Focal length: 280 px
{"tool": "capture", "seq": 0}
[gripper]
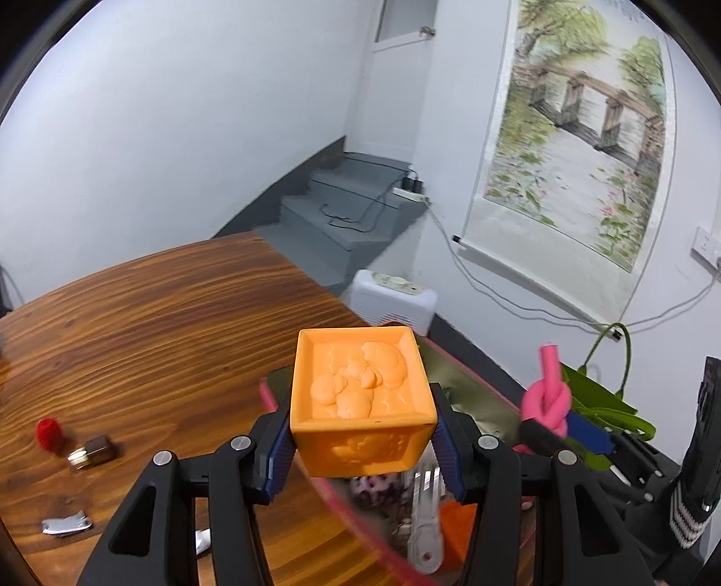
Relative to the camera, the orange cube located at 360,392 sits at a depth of 4 inches.
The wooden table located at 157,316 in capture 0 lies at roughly 14 inches from the camera.
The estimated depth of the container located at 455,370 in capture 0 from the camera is 11 inches.
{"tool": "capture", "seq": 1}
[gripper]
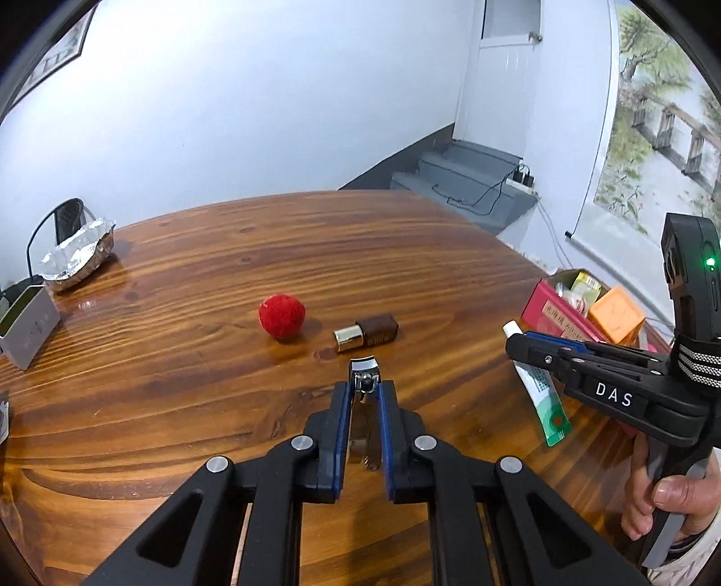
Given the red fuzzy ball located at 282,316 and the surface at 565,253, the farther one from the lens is the surface at 565,253.
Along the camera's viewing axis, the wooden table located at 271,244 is 15 inches out.
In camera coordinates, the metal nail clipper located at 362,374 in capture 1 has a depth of 5 inches.
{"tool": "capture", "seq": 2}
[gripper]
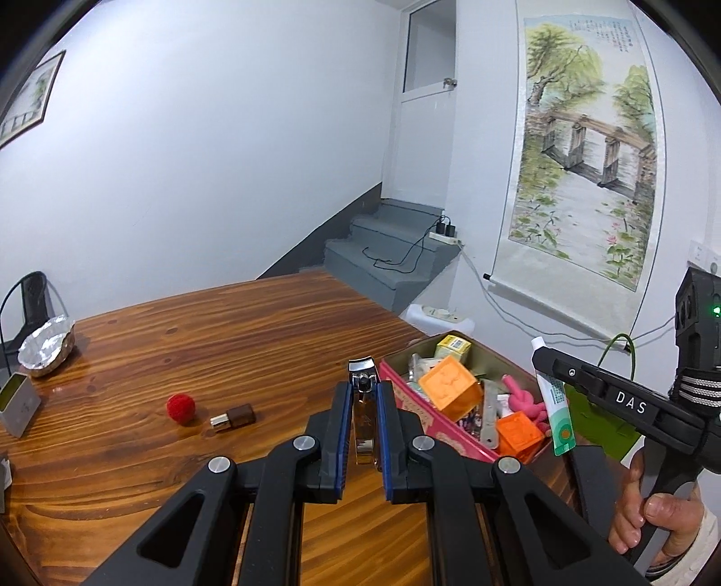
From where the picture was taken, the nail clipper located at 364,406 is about 5 inches away.
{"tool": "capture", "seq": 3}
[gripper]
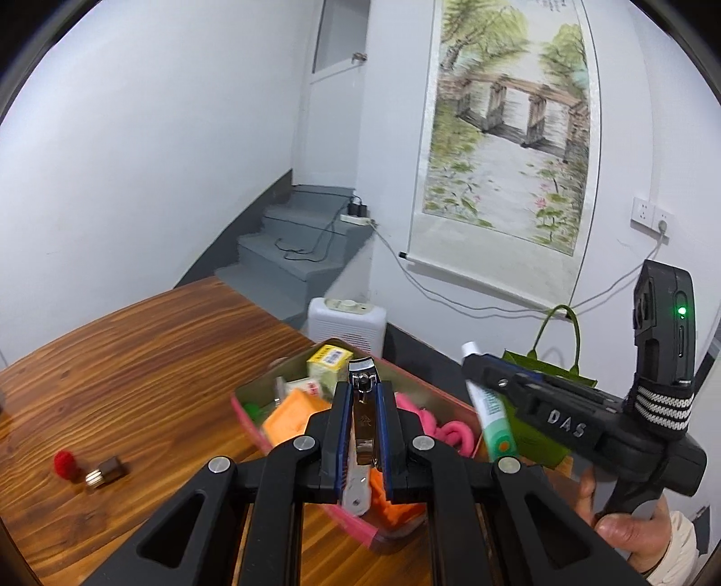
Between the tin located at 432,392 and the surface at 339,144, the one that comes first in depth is the tin located at 432,392.
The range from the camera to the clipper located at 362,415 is 4 inches.
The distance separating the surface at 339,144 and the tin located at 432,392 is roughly 66 inches.
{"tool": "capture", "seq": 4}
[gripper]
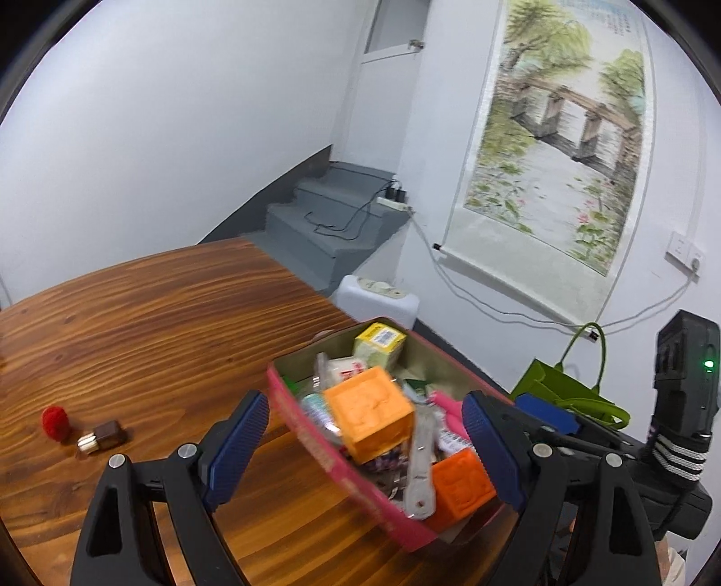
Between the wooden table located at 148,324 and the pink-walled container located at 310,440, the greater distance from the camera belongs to the wooden table.
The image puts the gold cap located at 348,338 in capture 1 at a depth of 9 inches.
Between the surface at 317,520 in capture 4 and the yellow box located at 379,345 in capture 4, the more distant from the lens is the yellow box located at 379,345 in capture 4.
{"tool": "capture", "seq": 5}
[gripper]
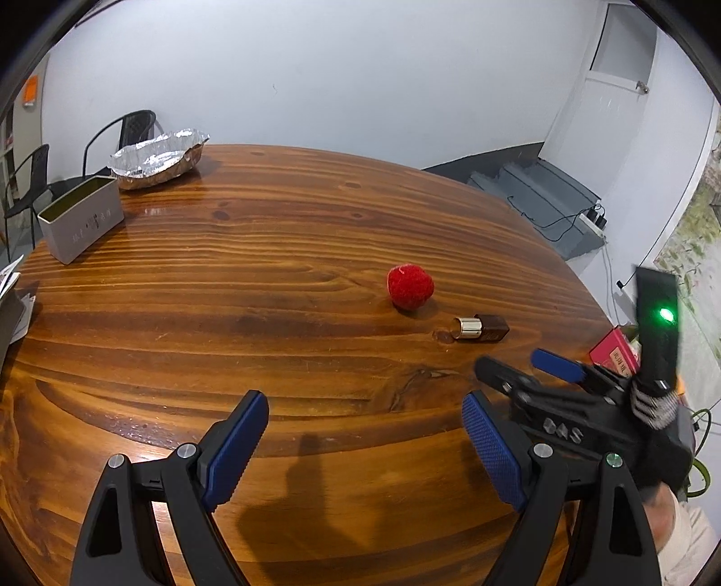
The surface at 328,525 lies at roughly 5 inches from the camera.
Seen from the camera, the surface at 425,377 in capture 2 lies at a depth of 13 inches.
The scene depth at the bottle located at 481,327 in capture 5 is 9 inches.
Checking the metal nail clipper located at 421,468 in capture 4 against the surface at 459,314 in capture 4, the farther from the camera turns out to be the surface at 459,314 in capture 4.
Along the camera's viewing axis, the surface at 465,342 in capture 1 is 11 inches out.
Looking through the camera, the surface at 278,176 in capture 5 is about 15 inches away.
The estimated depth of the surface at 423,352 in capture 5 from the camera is 9 inches.
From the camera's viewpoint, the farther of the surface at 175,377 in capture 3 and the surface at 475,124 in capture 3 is the surface at 475,124 in capture 3.
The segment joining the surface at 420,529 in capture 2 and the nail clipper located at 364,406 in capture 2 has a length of 8 inches.
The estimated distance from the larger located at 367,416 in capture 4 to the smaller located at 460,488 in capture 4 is 4 inches.
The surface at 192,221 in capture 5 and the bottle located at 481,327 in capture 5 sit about 13 inches from each other.
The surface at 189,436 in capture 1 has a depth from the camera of 6 inches.
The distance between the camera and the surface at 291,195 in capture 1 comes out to 23 inches.
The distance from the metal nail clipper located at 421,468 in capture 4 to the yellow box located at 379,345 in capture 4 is 6 inches.
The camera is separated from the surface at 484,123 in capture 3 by 32 inches.
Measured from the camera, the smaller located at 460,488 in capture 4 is 7 inches away.
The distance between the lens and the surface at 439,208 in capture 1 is 25 inches.
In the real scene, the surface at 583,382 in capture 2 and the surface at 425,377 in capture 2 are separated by 8 inches, point to point.
